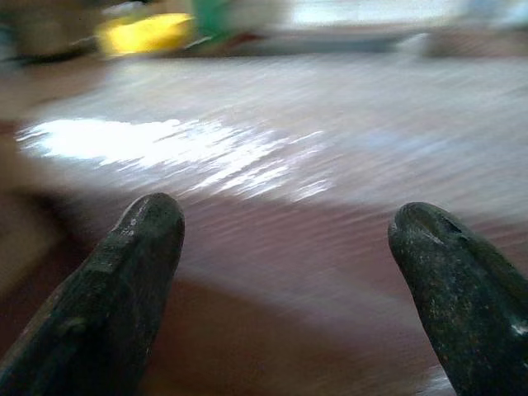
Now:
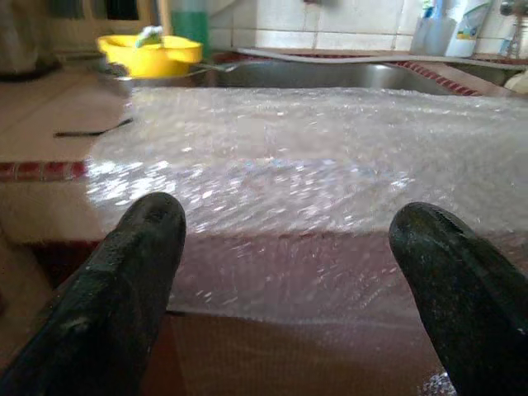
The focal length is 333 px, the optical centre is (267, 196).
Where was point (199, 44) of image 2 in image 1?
[188, 19]
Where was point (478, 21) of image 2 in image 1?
out of view
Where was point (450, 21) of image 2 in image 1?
out of view
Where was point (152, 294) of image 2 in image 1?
on the gripper
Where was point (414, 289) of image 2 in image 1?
on the gripper
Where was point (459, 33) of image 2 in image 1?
out of view
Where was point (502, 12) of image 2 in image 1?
out of view
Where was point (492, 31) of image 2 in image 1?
out of view
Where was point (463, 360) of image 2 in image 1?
on the gripper
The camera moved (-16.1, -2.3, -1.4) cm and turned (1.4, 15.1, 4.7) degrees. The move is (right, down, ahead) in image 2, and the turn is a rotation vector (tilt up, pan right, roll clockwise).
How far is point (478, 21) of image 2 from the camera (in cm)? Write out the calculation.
In image 1: out of view, so can't triangulate
Estimated depth: about 71.7 cm
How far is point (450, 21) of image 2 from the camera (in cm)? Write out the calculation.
In image 1: out of view, so can't triangulate
Estimated depth: about 69.9 cm
